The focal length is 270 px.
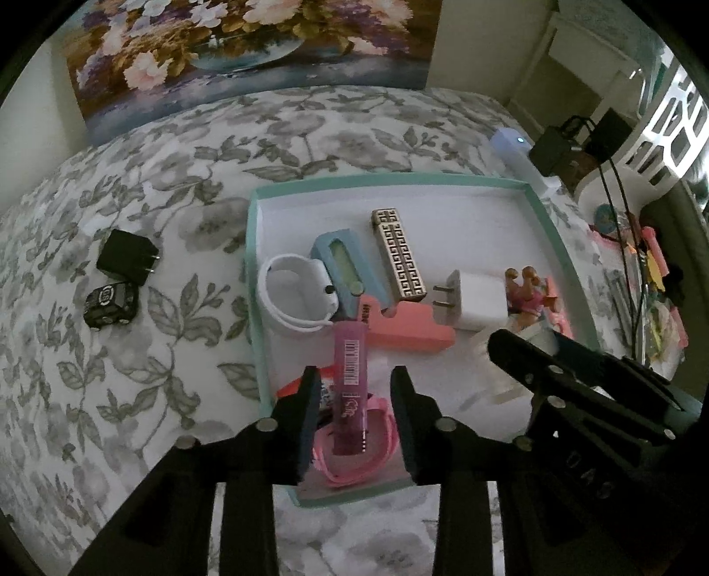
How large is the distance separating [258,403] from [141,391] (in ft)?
0.336

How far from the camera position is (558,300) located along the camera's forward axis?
6.37 inches

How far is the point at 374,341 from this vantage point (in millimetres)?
174

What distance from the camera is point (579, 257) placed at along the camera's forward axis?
254mm

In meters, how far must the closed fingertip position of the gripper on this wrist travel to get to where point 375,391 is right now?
0.055

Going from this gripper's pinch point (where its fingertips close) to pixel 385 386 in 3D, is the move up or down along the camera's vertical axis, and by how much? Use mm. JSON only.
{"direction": "down", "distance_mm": 22}

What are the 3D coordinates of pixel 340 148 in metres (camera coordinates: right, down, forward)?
(-0.014, -0.167, 0.257)

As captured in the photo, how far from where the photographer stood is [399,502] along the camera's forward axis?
15.4cm

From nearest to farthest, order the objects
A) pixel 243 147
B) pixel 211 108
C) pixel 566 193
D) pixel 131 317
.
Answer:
pixel 131 317 < pixel 243 147 < pixel 211 108 < pixel 566 193

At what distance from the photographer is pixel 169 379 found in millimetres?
166

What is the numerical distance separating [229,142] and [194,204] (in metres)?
0.097

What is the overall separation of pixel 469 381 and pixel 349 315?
104mm

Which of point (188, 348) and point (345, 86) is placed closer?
point (188, 348)

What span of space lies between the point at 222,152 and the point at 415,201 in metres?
0.216

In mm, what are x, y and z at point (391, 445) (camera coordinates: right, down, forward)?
(24, 90, 155)

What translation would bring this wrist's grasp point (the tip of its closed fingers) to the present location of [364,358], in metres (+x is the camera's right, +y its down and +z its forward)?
(0.007, -0.004, 0.025)

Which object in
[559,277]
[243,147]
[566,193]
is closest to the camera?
[559,277]

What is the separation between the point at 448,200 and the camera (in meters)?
0.243

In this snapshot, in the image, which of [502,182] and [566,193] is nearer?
[502,182]

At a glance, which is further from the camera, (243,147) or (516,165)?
(516,165)

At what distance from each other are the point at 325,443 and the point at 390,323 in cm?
8.7

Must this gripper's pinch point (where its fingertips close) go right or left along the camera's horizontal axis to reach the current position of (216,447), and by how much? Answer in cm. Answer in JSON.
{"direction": "left", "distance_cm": 4.4}

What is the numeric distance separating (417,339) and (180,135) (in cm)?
37.3

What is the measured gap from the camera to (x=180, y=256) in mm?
199

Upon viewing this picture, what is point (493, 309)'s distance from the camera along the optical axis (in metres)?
0.179

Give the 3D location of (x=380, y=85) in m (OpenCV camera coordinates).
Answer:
(0.042, -0.343, 0.323)

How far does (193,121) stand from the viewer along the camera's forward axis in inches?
10.43
